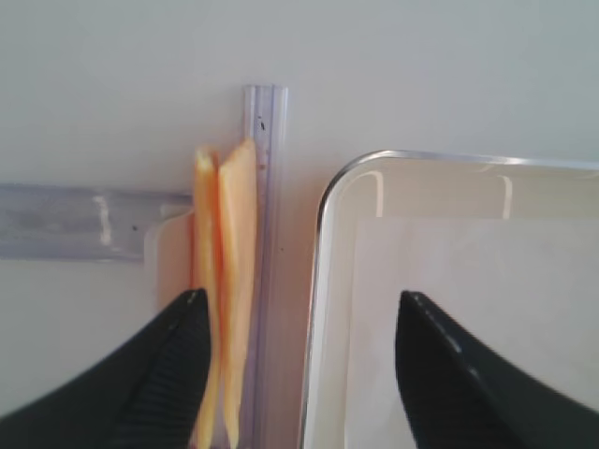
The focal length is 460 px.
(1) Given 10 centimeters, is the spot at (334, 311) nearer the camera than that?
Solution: No.
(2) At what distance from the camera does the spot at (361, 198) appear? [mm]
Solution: 221 millimeters.
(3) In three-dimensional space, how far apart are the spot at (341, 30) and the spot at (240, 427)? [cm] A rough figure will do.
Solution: 20 centimeters.
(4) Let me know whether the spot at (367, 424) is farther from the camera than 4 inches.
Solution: Yes.
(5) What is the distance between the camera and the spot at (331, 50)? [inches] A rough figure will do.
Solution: 8 inches.
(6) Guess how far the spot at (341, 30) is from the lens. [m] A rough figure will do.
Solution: 0.20 meters.
